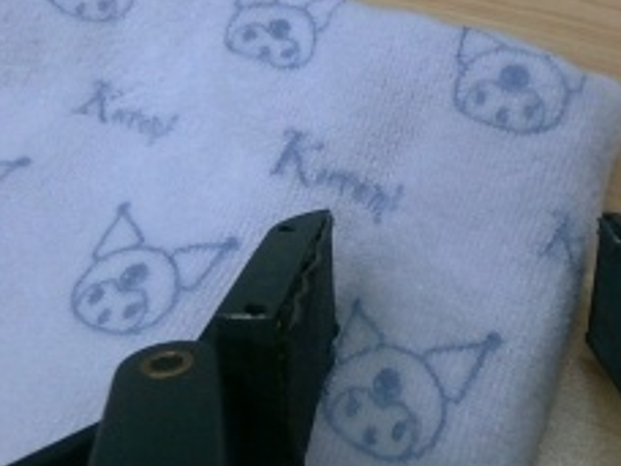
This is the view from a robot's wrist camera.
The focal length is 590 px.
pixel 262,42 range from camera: 126 millimetres
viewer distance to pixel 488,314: 89 millimetres
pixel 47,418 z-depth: 98 millimetres
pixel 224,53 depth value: 129 millimetres
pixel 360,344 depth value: 94 millimetres
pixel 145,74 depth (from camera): 138 millimetres
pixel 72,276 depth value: 115 millimetres
